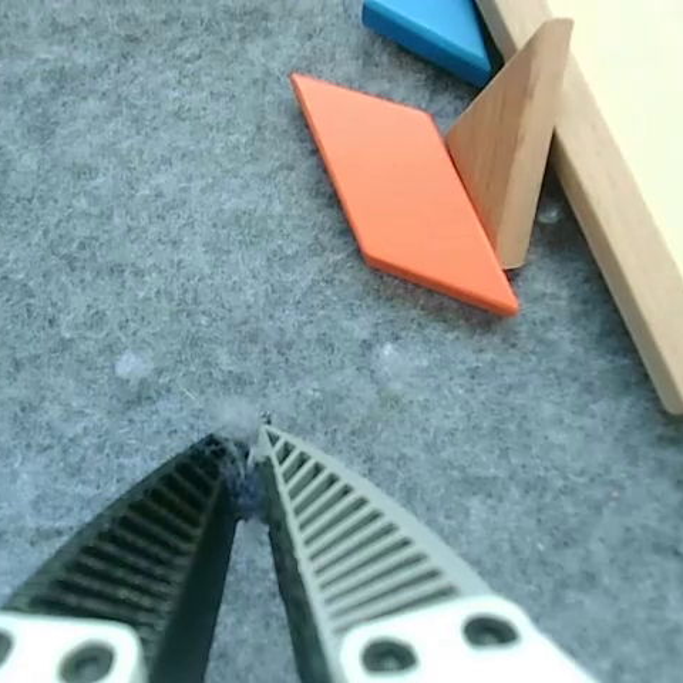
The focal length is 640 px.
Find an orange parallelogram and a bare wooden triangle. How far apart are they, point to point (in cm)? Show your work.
Orange parallelogram: at (404, 194), depth ≈ 14.3 cm
Bare wooden triangle: at (514, 143), depth ≈ 13.5 cm
Difference across the image ≈ 2.3 cm
Depth difference = 14.3 − 13.5 = 0.8 cm
Straight-line distance = √(difference across the image² + depth difference²) = √(2.3² + 0.8²) = 2.4 cm
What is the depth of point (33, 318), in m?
0.17
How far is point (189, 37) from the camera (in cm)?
17.2
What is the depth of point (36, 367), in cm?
16.4
